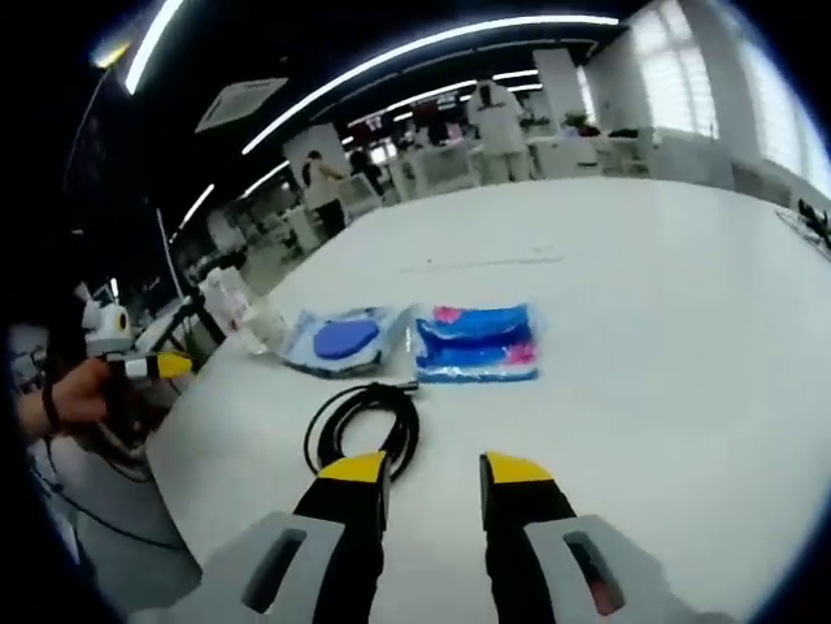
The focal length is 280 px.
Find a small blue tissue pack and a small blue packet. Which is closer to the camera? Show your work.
Small blue tissue pack: pixel (347, 343), depth ≈ 35.1 cm
Small blue packet: pixel (465, 345), depth ≈ 28.5 cm
Depths: 28.5 < 35.1
Answer: small blue packet
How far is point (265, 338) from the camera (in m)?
0.391
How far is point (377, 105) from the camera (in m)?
3.268
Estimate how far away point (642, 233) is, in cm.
37.5
